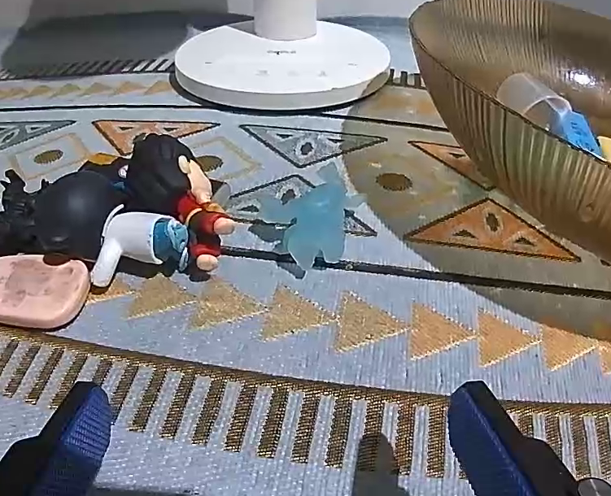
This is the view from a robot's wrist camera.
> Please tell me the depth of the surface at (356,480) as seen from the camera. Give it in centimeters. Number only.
13.7
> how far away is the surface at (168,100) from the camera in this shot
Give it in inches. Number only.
12.6
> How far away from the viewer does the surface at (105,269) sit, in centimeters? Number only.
18.2
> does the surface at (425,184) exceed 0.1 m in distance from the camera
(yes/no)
yes
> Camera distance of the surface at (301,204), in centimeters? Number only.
20.5
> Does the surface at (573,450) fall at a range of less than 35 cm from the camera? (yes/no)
yes
